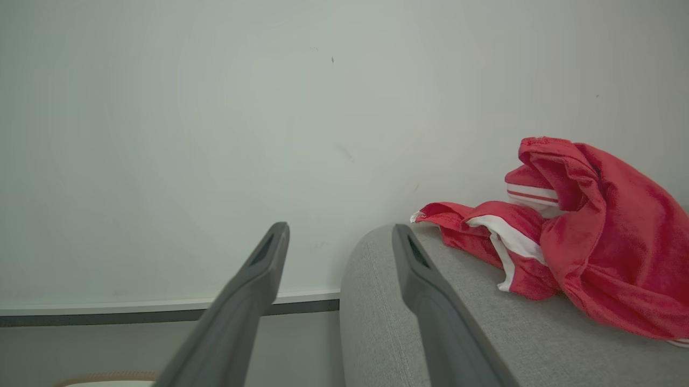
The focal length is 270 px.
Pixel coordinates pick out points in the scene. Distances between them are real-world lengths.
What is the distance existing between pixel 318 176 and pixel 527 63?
0.46m

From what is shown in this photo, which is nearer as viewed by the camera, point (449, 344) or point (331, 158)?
point (449, 344)

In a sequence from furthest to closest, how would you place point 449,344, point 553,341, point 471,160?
point 471,160 → point 553,341 → point 449,344

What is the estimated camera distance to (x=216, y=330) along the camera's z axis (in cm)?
6.2

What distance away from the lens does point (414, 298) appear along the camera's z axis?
83 mm

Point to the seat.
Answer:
(546, 341)

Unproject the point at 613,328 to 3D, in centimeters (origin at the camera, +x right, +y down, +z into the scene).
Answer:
(25.2, 10.6, 22.4)

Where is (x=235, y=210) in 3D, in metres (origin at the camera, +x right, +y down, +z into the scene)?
(-0.231, -0.008, 0.562)

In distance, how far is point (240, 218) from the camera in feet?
1.87

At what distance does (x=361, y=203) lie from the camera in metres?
0.58

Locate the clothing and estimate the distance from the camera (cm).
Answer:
(592, 247), 20.7 cm

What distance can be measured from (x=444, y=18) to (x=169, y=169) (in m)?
0.58

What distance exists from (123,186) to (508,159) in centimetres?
81.4

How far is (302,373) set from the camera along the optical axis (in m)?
0.56

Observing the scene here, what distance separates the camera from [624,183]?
0.644 feet

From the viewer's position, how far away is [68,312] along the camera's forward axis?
62.3cm

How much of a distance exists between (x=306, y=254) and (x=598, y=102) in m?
0.73

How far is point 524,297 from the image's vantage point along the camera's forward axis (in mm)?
269

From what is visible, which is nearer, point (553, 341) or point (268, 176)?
point (553, 341)
